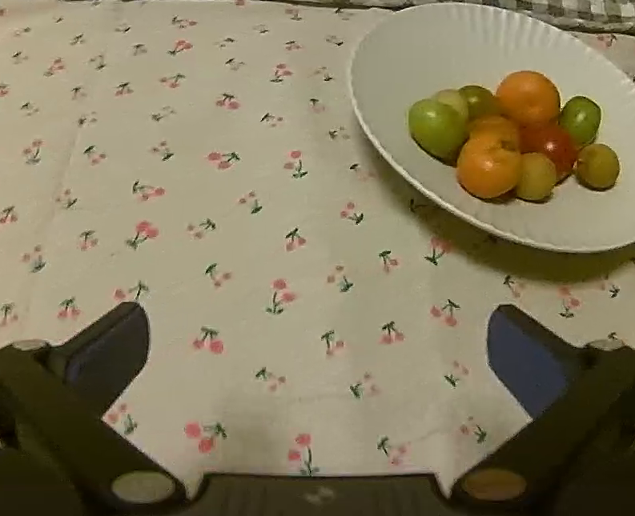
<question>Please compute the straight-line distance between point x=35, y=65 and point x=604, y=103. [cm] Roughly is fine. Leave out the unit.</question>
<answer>39</answer>
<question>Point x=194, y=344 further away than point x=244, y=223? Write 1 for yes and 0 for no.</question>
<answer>0</answer>
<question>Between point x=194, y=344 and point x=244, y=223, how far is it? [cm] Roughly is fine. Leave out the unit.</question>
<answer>7</answer>
